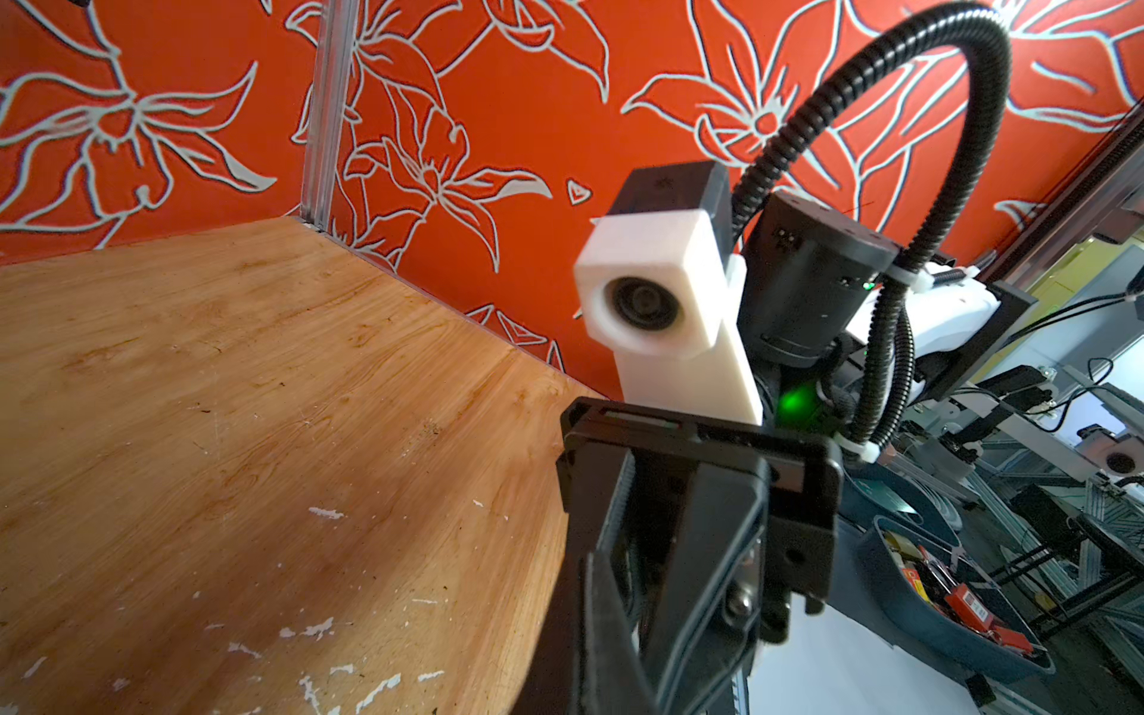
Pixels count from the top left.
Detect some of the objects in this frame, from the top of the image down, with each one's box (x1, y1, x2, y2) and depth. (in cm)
1. dark blue plastic bin: [839, 464, 960, 550]; 76.9 cm
2. dark blue plastic bin: [857, 517, 1055, 683]; 56.7 cm
3. red tool: [945, 584, 995, 635]; 55.8 cm
4. red tool: [988, 626, 1034, 656]; 55.2 cm

